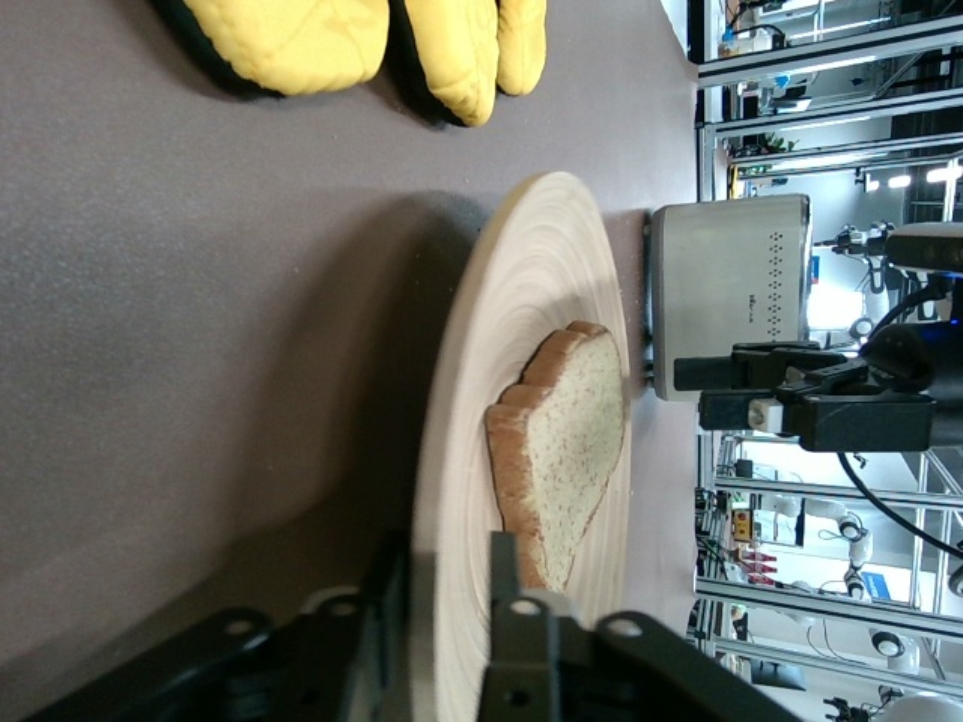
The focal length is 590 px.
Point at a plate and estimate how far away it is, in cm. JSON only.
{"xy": [539, 274], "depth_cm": 25.8}
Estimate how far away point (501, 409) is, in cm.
22.8
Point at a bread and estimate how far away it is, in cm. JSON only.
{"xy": [557, 424], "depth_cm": 25.4}
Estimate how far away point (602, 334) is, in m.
0.30
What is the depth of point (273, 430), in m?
0.17
